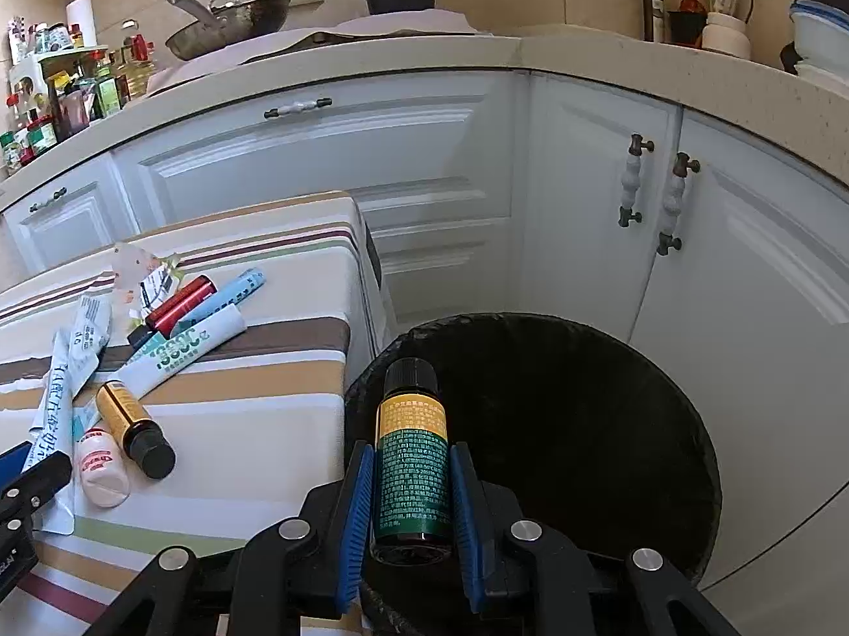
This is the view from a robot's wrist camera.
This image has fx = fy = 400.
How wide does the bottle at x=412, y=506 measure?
About 0.020 meters, judging by the image.
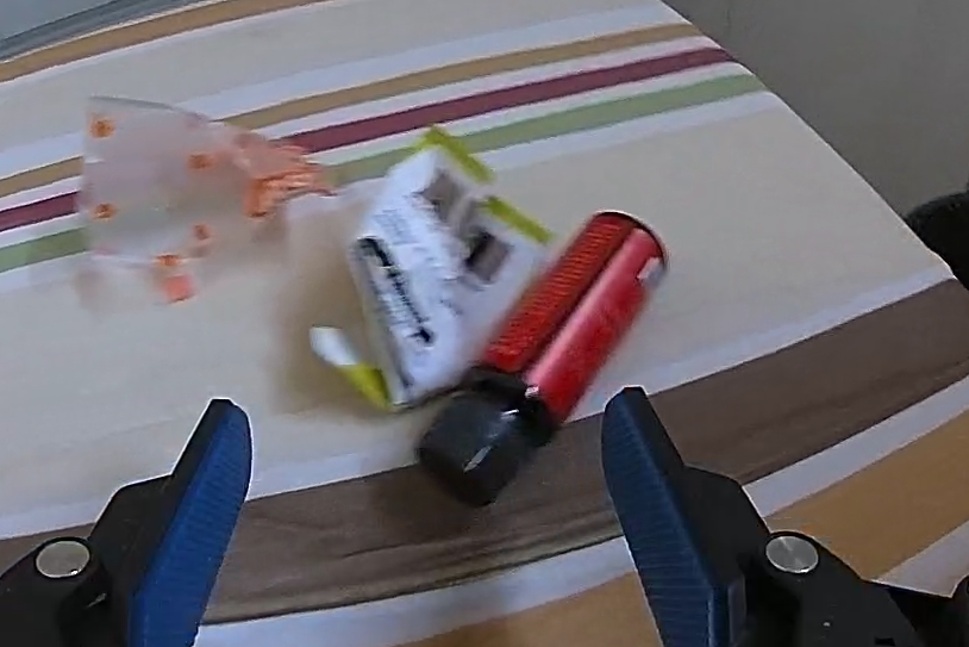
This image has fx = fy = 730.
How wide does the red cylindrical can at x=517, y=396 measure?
About 0.021 meters, judging by the image.
